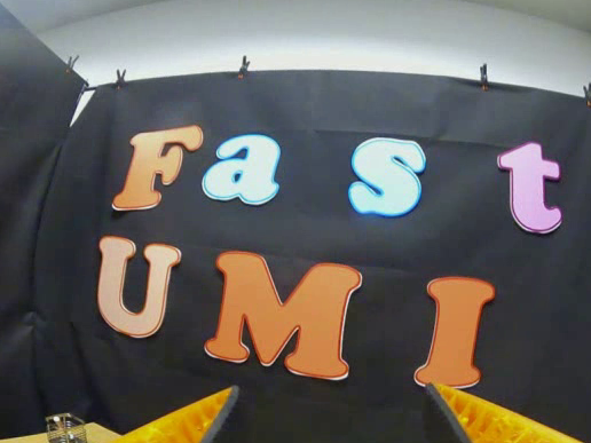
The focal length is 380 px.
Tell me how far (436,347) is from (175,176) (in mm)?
763

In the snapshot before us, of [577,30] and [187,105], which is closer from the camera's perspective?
[187,105]

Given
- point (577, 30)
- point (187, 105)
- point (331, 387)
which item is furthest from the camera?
point (577, 30)

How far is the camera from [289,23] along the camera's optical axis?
1.81m

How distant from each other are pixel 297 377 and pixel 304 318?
147mm

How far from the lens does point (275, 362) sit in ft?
2.38

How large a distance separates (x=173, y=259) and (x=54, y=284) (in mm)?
388

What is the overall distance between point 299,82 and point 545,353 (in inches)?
37.65

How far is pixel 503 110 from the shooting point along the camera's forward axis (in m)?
0.77

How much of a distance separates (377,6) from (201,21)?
106.7 cm

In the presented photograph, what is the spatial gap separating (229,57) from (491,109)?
58.14 inches

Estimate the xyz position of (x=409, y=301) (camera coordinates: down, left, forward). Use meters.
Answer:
(0.185, -0.230, 0.701)

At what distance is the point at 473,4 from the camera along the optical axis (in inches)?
68.17

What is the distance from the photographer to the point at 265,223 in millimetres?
809

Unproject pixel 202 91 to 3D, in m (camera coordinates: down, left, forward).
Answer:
(-0.428, 0.278, 0.979)

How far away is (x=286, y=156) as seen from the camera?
0.84m

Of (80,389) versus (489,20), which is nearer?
(80,389)

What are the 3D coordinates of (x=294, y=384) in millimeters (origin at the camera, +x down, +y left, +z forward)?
(389, 8, 704)

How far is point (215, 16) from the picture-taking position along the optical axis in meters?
1.89

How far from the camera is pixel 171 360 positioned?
2.538 ft

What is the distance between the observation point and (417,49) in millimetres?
1655

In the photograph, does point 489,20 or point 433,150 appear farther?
point 489,20

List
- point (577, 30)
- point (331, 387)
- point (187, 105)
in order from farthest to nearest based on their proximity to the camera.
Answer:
point (577, 30), point (187, 105), point (331, 387)
